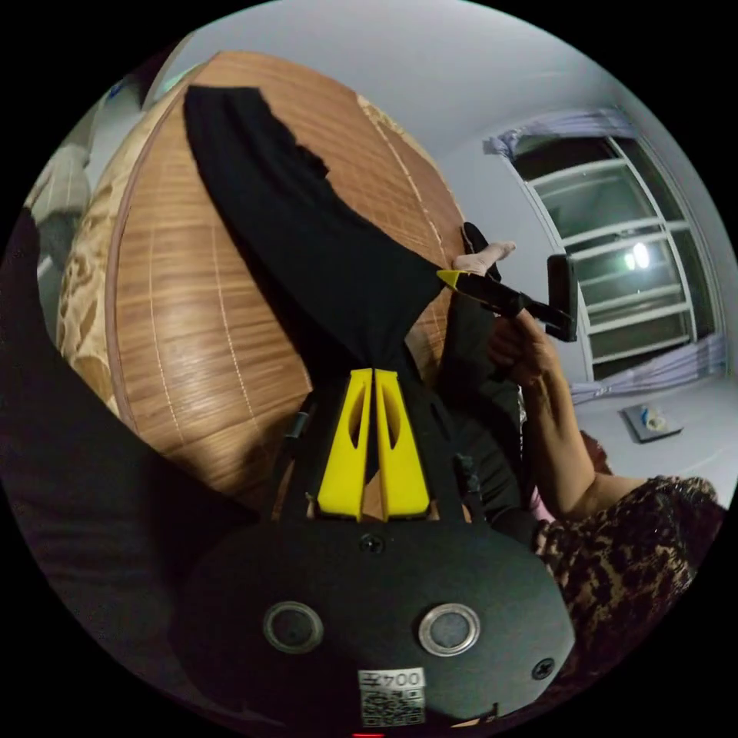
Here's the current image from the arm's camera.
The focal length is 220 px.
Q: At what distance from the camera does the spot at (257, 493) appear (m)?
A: ~0.208 meters.
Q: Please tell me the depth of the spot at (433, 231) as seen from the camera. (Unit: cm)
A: ~74.2 centimeters.
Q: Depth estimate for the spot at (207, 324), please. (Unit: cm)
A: ~19.5 centimeters.
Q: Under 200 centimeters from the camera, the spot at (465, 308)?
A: Yes.
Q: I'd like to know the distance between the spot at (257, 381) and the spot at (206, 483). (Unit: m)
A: ~0.129 meters.
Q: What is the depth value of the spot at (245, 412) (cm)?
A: ~21.8 centimeters.
